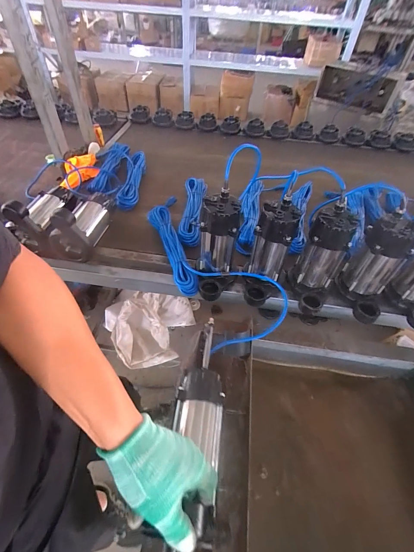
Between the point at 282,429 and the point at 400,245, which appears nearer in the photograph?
the point at 400,245

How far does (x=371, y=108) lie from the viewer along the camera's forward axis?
6.153ft

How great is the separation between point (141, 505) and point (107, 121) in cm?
160.1

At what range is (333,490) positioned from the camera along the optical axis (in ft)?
2.067

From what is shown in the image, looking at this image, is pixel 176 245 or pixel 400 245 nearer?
pixel 400 245

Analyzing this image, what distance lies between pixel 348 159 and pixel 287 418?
112.1 centimetres

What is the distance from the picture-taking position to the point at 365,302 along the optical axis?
0.671 meters

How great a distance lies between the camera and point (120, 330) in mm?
1191

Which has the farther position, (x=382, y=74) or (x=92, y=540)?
(x=382, y=74)

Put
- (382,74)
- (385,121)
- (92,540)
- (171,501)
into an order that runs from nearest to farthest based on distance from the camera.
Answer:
(171,501), (92,540), (382,74), (385,121)

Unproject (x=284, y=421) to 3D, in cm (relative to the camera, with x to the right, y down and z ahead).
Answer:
(18.7, 34.8, 63.1)

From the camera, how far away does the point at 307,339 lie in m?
0.654

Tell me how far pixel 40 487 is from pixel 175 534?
7.71 inches

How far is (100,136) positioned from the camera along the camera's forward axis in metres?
1.215

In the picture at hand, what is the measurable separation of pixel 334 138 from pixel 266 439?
138.7 centimetres

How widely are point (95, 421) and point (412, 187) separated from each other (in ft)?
4.705

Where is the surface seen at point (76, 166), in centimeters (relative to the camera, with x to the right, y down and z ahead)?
(-48.8, -41.0, 98.8)

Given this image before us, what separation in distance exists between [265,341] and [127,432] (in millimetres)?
438

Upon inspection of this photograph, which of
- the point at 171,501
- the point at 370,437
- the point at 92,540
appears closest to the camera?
the point at 171,501

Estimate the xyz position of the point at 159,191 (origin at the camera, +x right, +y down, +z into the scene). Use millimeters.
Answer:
(-204, -362, 1124)

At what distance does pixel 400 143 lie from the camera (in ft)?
4.167

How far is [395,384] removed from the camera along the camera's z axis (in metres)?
0.700

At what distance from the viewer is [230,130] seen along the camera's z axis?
4.489 feet
